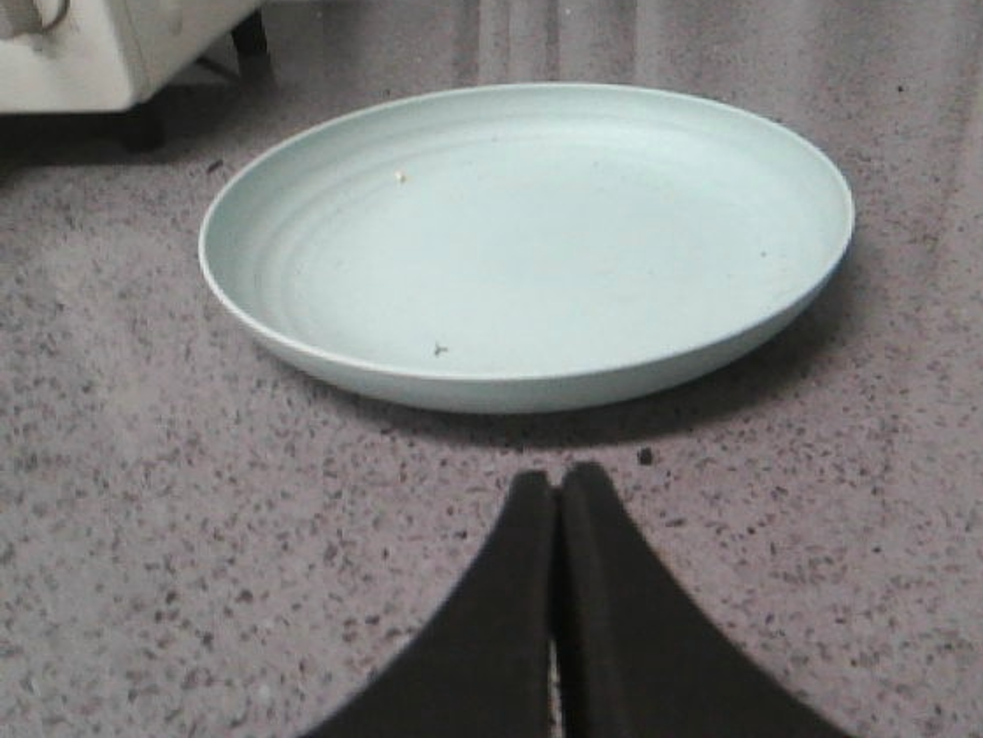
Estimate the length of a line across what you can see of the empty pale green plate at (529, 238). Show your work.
Actual size: about 18.1 cm
Edges: (201, 265), (851, 232)
Apparent size = sqrt((851 - 201)^2 + (265 - 232)^2) = 651 px
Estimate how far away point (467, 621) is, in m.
0.077
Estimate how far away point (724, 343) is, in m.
0.202
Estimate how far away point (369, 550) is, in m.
0.186
